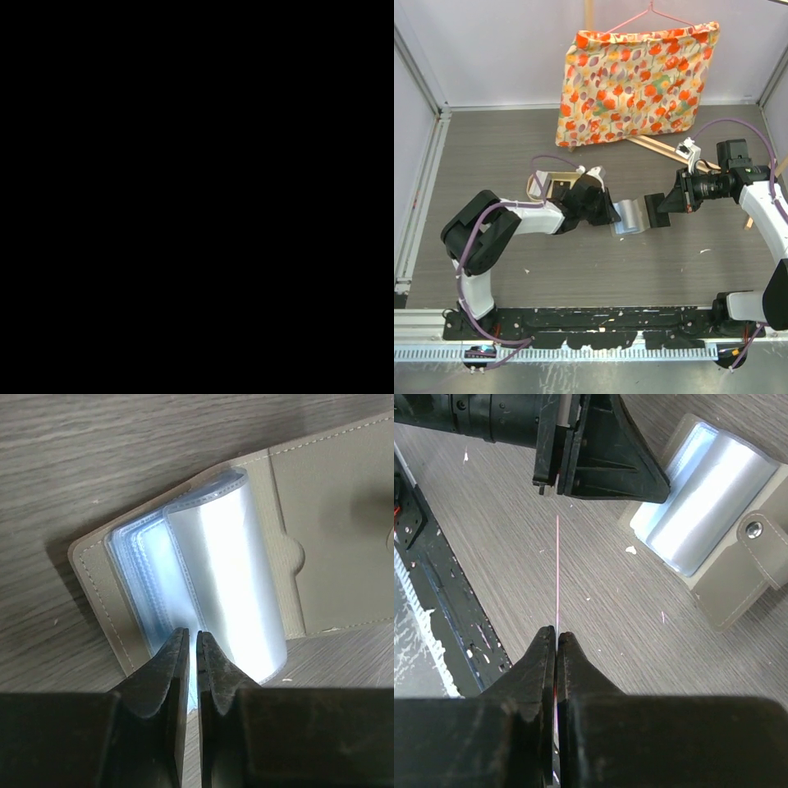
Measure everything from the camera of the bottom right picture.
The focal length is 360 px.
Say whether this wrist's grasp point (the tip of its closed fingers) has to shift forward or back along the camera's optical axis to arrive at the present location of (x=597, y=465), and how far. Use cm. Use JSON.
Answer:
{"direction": "forward", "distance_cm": 10.1}

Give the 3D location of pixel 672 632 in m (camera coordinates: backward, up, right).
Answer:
(-0.294, -0.034, 0.065)

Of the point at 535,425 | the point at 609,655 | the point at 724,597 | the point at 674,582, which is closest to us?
the point at 535,425

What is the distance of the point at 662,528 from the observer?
28.0 cm

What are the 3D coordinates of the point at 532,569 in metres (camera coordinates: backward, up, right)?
(-0.382, 0.024, -0.063)

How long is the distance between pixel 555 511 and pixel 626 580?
0.366 feet

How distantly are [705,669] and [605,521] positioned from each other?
154 millimetres

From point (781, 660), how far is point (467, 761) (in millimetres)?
263

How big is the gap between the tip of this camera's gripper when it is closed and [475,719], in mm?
117

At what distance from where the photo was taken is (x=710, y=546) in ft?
0.880

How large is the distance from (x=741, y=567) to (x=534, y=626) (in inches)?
8.72

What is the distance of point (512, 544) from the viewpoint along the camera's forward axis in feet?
1.316

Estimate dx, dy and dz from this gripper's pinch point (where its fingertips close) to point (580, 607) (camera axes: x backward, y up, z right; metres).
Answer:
(-0.197, 0.004, 0.004)

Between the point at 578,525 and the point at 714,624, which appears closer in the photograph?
the point at 714,624

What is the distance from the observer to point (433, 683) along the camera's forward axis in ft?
1.577

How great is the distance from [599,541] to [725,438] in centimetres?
13.2

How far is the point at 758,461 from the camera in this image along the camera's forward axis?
9.46 inches

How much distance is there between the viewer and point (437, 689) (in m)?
0.476

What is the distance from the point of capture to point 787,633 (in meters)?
0.248

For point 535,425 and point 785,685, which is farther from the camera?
point 785,685

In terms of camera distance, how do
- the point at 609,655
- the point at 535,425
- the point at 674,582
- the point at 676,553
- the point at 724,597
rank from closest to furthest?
the point at 535,425 → the point at 724,597 → the point at 676,553 → the point at 674,582 → the point at 609,655

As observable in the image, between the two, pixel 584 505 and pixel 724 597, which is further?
pixel 584 505

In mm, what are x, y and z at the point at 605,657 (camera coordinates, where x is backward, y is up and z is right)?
(-329, -61, 13)

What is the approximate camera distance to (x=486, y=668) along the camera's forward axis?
423 mm

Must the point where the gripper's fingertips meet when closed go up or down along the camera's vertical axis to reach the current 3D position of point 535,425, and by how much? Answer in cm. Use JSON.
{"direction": "up", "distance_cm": 12.5}

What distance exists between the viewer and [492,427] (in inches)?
8.87

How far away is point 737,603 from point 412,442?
532mm
